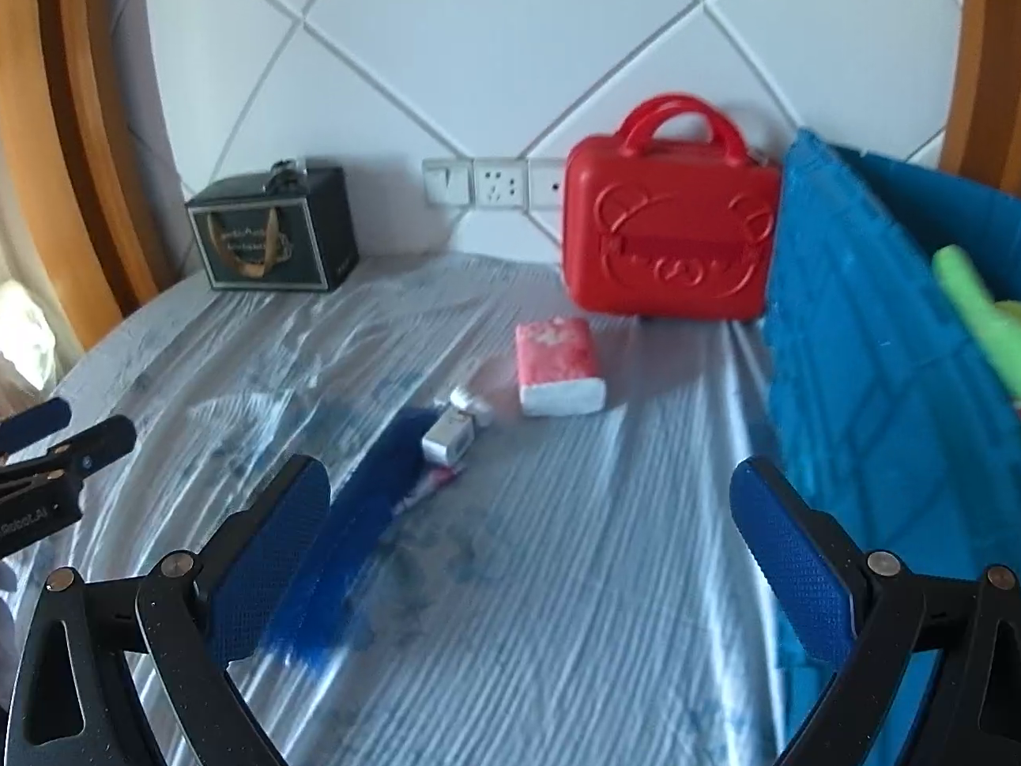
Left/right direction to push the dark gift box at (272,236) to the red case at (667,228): right.
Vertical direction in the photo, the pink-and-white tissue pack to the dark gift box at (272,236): up.
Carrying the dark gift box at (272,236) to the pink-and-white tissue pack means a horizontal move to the right in the frame.
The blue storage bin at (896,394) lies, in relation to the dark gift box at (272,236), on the right side of it in the image.
